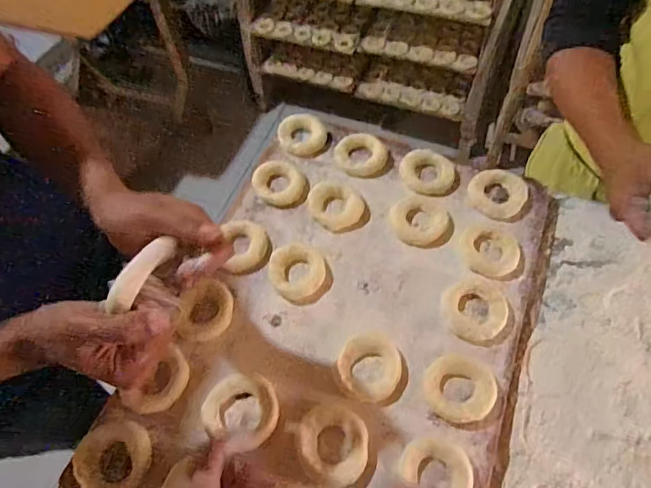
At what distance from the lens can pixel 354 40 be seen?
1679 mm

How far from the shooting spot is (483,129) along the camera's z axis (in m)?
1.717

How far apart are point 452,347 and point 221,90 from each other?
5.826 feet

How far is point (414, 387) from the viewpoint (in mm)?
544

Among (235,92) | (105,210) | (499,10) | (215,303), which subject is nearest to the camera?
(105,210)

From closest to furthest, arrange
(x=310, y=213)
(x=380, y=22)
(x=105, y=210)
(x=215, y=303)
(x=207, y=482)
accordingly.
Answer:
(x=207, y=482), (x=105, y=210), (x=215, y=303), (x=310, y=213), (x=380, y=22)

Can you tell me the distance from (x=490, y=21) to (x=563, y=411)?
1.262 meters

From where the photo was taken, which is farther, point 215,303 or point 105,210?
point 215,303

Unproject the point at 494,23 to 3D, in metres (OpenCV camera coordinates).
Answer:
(0.510, -0.666, 1.434)

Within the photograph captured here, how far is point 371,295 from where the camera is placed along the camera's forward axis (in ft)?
1.998

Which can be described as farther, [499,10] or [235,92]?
[235,92]

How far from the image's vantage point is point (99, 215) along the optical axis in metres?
0.436

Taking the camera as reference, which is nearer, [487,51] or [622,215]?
[622,215]

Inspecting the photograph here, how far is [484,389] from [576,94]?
407mm

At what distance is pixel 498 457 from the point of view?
1.722 feet

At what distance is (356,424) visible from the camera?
0.514 meters

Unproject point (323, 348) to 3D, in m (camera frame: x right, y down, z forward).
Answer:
(-0.003, 0.126, 0.569)

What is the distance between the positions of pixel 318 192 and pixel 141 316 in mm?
377

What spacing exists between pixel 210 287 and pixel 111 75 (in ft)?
4.651

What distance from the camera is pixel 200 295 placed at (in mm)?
592

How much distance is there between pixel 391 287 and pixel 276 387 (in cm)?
19.4

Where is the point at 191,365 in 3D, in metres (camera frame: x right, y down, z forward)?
(-0.157, 0.141, 0.552)

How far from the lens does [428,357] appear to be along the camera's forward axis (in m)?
0.559
